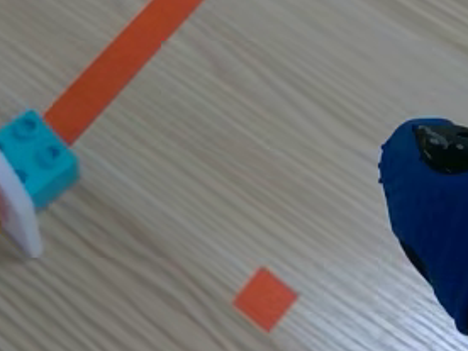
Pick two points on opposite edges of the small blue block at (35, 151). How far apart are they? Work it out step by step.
Actual size ≈ 3.6 cm
Opposite edges: (15, 118), (62, 192)
Size in pixels = √((62 - 15)² + (192 - 118)²) = 88 px
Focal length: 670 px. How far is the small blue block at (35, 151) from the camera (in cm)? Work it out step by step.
Distance from the camera = focal length · actual size / size in pixels = 670 · 3.6 / 88 = 27.4 cm
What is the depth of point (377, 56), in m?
0.32
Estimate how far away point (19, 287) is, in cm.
26.8
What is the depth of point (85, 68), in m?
0.31
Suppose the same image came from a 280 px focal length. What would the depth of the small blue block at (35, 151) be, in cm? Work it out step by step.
Distance from the camera = focal length · actual size / size in pixels = 280 · 3.6 / 88 = 11.5 cm
